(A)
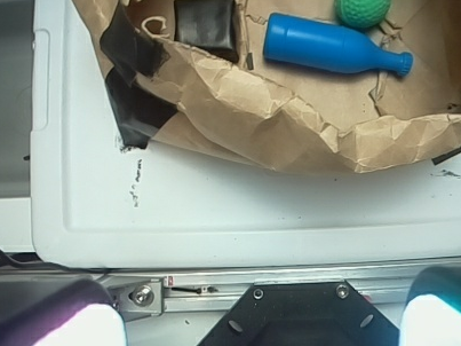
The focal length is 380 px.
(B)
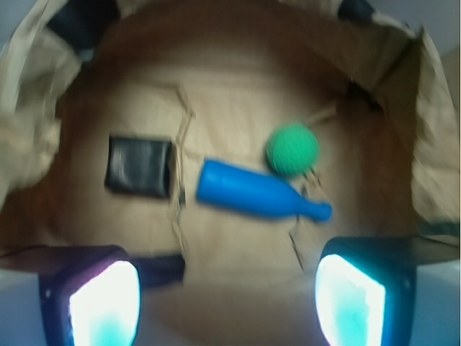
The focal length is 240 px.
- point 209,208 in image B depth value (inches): 8
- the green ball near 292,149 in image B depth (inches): 8
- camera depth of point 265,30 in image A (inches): 12
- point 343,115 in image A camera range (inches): 11
